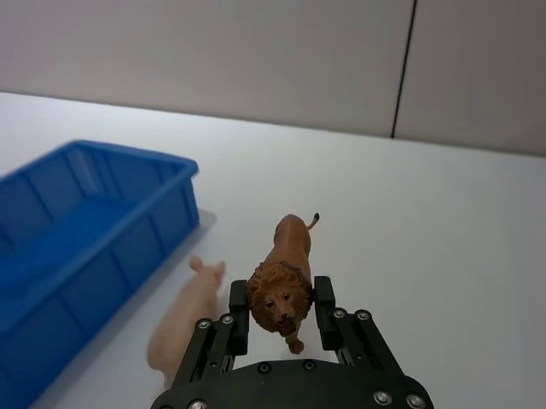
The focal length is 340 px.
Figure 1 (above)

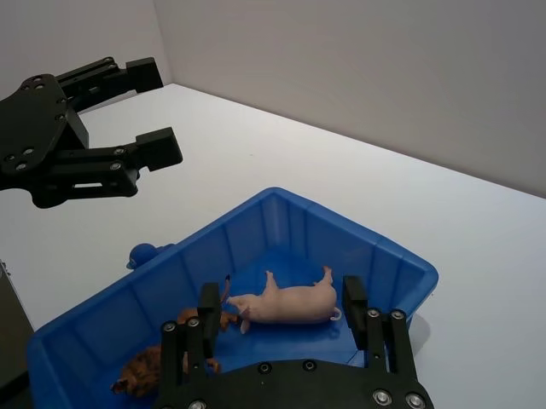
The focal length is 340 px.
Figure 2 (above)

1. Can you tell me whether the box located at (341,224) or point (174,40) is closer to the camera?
The box located at (341,224).
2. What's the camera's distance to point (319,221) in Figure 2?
About 0.311 m.
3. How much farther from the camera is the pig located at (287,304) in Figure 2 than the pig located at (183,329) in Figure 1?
0.079 m.
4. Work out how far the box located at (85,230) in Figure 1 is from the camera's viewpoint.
About 0.366 m.
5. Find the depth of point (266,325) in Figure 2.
About 0.298 m.
